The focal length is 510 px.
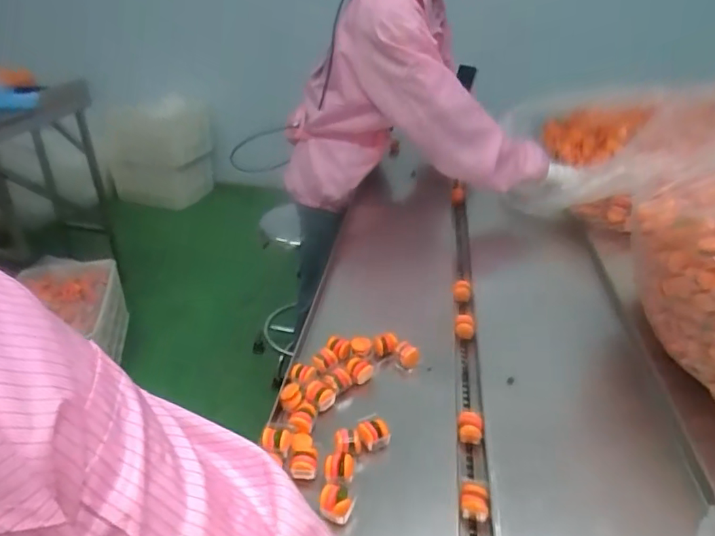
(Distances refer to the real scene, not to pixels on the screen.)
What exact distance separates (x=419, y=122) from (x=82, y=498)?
38.87 inches

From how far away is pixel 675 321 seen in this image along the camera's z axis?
679 mm

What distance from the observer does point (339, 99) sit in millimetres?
1208

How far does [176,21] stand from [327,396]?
1086mm

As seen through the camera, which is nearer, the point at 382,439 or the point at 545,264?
the point at 382,439

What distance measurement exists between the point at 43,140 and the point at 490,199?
1.879 meters

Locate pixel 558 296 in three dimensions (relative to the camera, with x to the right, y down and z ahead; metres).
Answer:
(0.463, 0.065, 1.217)

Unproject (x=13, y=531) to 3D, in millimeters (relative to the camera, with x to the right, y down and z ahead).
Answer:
(-121, 93, 178)

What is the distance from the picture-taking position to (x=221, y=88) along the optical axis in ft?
4.514

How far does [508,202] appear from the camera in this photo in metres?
1.100

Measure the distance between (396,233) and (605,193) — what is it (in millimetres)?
466

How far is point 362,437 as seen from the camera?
0.620 metres

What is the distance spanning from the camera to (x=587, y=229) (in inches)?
41.31

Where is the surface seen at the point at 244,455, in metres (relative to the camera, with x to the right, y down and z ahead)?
(-0.066, 0.108, 0.297)

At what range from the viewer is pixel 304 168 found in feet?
4.365

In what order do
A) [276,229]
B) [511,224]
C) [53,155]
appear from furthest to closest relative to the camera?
[53,155]
[276,229]
[511,224]

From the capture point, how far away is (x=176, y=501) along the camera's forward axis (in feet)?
0.790

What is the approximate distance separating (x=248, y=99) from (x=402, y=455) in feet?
3.420

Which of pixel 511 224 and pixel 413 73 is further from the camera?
pixel 511 224

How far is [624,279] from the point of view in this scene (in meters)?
1.095

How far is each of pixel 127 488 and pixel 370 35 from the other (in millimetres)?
1047

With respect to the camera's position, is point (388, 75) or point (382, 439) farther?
point (388, 75)

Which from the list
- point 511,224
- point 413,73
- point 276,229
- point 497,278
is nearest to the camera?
point 413,73
